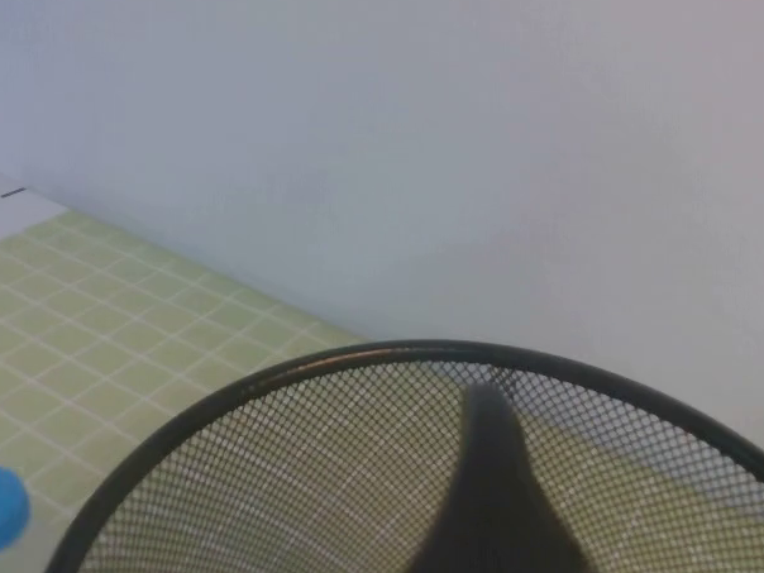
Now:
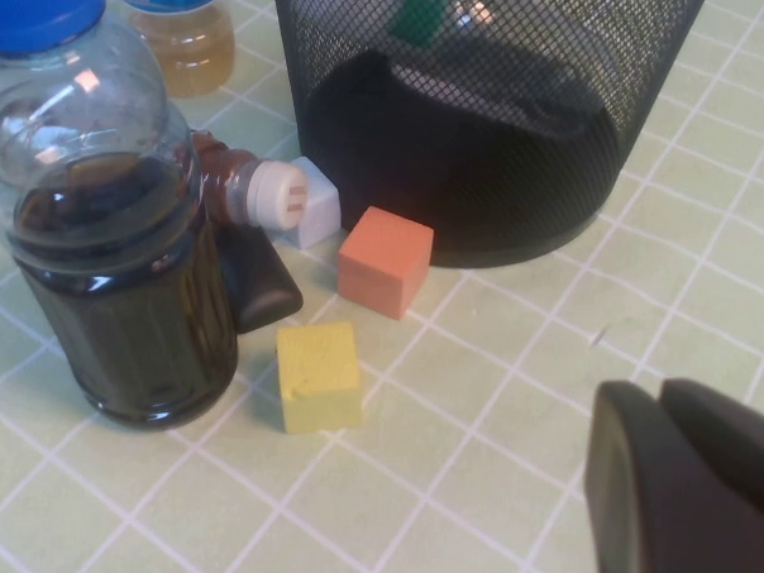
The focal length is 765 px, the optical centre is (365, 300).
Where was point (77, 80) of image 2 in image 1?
out of view
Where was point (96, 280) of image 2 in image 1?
out of view
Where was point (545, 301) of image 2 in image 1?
out of view
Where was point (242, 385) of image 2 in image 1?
out of view
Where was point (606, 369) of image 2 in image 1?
out of view
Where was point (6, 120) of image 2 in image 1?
out of view
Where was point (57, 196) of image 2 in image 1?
out of view
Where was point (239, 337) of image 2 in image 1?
out of view
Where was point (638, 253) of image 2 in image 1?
out of view
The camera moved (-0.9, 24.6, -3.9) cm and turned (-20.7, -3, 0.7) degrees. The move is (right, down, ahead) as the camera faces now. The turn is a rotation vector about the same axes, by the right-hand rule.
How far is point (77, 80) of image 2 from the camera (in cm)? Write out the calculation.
Same point in image 1: out of view, so can't triangulate
Depth ~ 22.8 cm
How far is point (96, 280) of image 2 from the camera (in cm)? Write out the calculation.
Same point in image 1: out of view, so can't triangulate
Depth ~ 26.0 cm
